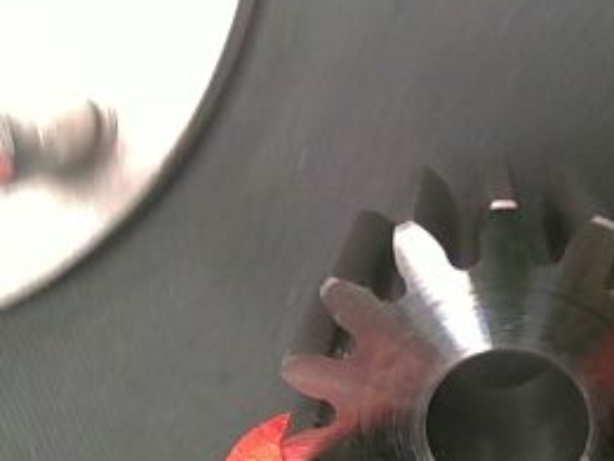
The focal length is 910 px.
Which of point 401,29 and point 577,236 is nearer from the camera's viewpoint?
point 577,236

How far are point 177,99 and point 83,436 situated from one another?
0.165 ft

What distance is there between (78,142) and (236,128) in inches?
0.77

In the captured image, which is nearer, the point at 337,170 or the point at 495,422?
the point at 495,422

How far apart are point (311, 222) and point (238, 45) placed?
0.081 ft

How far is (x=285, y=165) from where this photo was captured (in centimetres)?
12.1

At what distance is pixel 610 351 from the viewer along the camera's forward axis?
7.6 cm

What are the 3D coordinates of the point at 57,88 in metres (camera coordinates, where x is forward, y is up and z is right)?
(0.118, 0.018, -0.031)

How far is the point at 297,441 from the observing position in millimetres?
84

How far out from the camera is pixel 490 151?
0.377ft

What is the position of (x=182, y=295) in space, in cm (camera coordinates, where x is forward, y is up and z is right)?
(12.7, -0.9, -1.7)

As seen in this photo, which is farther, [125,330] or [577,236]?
[125,330]

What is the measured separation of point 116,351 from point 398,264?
0.062 m

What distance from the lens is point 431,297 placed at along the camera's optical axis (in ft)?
0.257

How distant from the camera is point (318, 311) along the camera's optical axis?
0.087m

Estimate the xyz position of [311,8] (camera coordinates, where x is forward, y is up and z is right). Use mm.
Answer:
(116, 28, 1)

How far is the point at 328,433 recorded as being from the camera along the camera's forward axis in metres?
0.083

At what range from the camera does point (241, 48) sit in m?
0.118

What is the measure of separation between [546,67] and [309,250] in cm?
3.9

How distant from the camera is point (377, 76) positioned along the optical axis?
116 mm
